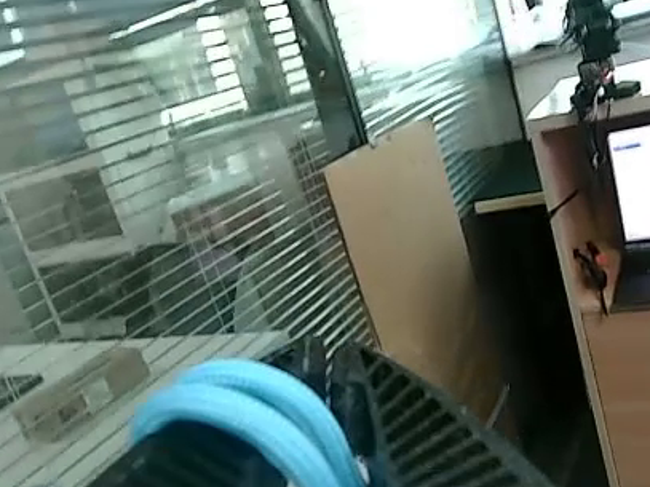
1. Where along the depth axis is the spot at pixel 390,64, counting from the camera in feet? A rough figure will do.
4 ft or so.
2. Find the depth of the spot at pixel 131,176. (in feet) A rough figure will do.
Maybe 3 ft.
3. what depth is the spot at pixel 435,304 at
(in feet) A rough figure will do.
Its depth is about 4 ft.
4. distance camera the spot at pixel 425,264
(in feet) A rough figure will do.
Roughly 4 ft from the viewpoint.
5. depth check: the spot at pixel 382,173 vs the spot at pixel 206,31, which is farther
That would be the spot at pixel 382,173.
6. Depth reading at the spot at pixel 254,96 in feet? A rough figure will do.
Somewhere near 4 ft.
7. I want to know how far the spot at pixel 131,176 is from the spot at pixel 254,96. (in feet) A rough figure will do.
Somewhere around 1 ft.
